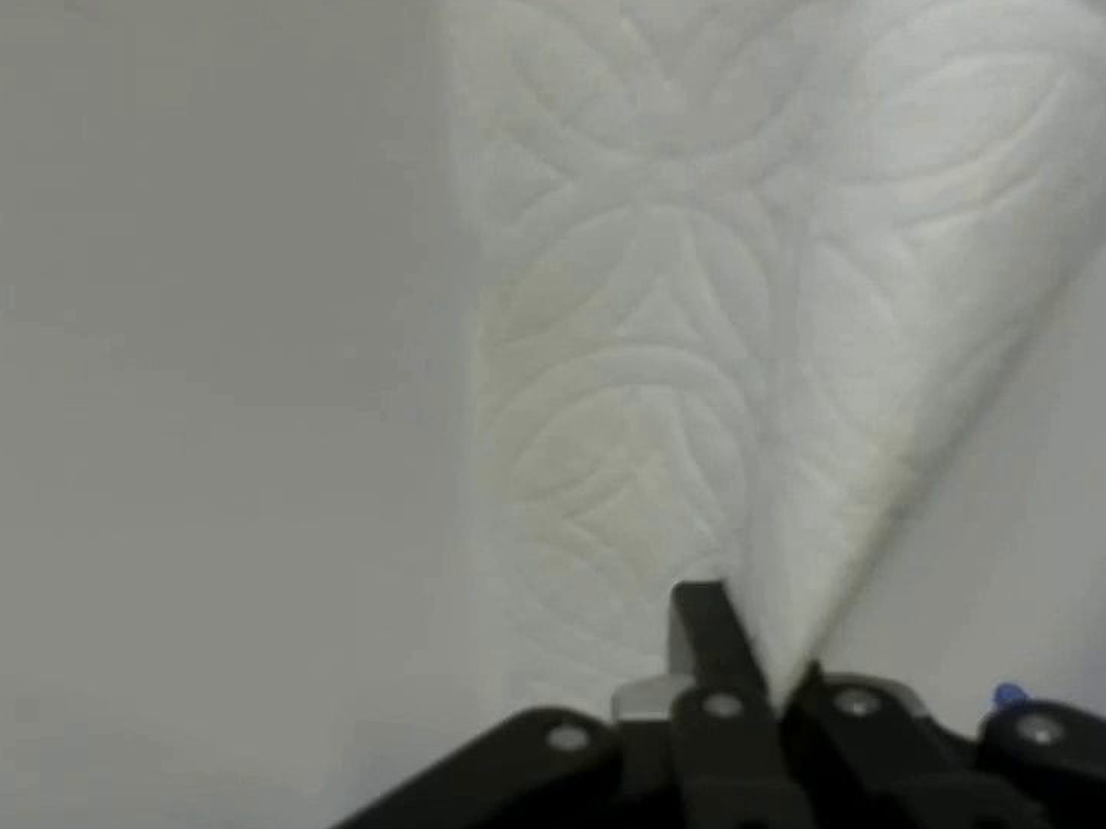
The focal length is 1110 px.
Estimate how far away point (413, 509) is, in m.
0.180
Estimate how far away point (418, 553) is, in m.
0.184
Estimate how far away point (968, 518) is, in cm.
19.5
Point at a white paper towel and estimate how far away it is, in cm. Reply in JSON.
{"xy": [799, 161], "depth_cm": 14.4}
